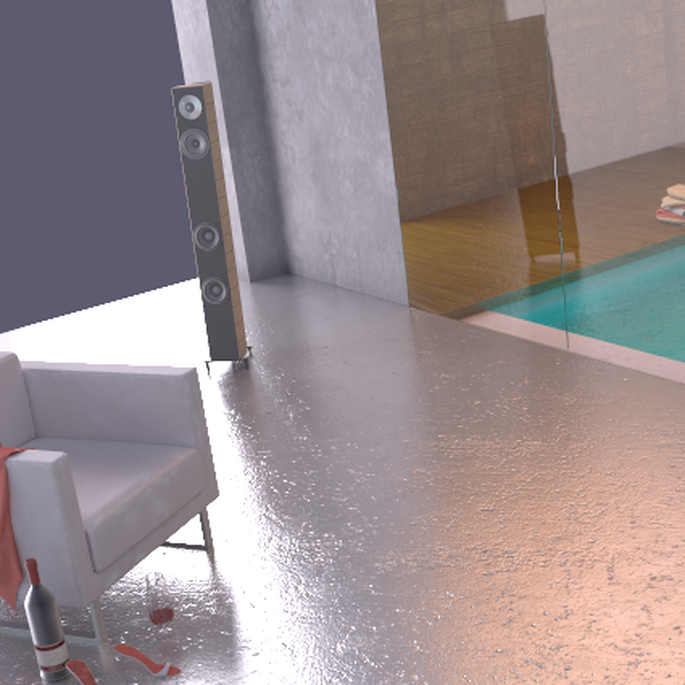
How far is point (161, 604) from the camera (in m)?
4.936
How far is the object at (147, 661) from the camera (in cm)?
478.7
